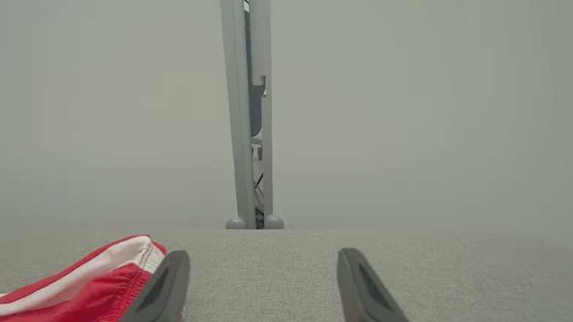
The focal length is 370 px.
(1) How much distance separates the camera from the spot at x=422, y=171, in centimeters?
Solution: roughly 69.3 cm
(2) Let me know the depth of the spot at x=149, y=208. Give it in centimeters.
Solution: roughly 70.5 cm
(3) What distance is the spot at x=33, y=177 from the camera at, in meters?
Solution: roughly 0.676 m
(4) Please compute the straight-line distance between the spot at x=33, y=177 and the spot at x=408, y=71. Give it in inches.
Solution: roughly 27.8 in
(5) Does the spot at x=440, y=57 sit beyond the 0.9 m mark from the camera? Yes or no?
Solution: no
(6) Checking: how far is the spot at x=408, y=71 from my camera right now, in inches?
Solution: roughly 25.3 in
